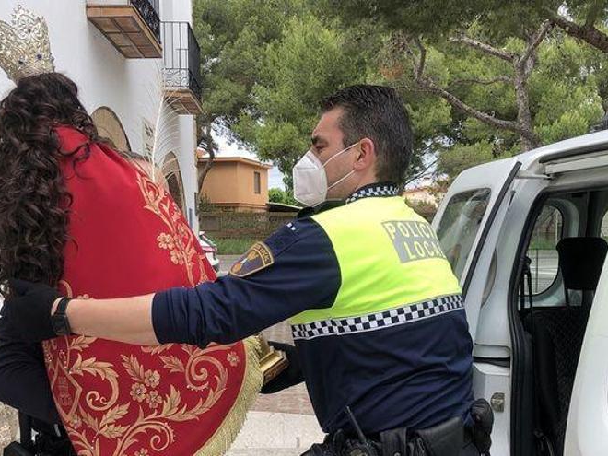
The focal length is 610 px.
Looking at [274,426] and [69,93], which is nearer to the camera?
[69,93]

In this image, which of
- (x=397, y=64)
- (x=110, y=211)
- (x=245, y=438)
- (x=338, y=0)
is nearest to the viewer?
(x=110, y=211)

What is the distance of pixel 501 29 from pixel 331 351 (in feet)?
17.7

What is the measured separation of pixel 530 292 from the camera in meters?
2.46

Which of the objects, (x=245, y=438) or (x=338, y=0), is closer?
(x=245, y=438)

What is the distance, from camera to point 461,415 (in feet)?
5.39

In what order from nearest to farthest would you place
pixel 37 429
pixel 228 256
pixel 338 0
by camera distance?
pixel 37 429 → pixel 338 0 → pixel 228 256

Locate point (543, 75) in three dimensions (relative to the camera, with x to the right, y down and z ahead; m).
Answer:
(5.92, -3.79, 14.76)

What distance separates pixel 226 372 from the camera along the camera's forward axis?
1722 mm

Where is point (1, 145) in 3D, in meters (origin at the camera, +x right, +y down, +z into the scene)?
(-0.76, -0.21, 1.58)

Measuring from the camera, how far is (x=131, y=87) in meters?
8.45

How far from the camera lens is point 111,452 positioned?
1.61 meters

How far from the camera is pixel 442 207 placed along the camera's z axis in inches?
115

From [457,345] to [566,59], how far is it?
43.9ft

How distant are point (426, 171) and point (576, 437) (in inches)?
817

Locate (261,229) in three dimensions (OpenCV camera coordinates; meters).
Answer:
(-1.76, 0.08, 25.22)

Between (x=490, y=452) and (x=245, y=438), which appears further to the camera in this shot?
(x=245, y=438)

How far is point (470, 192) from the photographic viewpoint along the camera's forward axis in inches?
103

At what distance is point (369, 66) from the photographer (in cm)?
1371

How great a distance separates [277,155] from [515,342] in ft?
61.6

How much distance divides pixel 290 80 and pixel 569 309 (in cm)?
1617

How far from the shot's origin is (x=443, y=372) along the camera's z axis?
159cm

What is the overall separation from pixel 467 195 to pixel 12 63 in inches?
71.5
